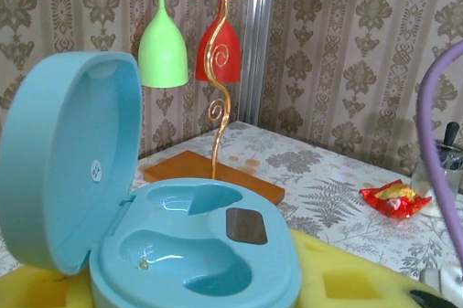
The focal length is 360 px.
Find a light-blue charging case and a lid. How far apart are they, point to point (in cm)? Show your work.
Light-blue charging case: pixel (230, 282), depth ≈ 6.4 cm
Lid: pixel (69, 145), depth ≈ 7.0 cm
Offset in the image plane ≈ 3.9 cm
Depth offset = 7.0 - 6.4 = 0.6 cm
Straight-line distance = √(offset in the image plane² + depth offset²) = √(3.9² + 0.6²) = 3.9 cm
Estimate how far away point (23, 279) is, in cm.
6.7
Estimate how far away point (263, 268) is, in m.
0.062
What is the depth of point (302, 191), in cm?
61.4
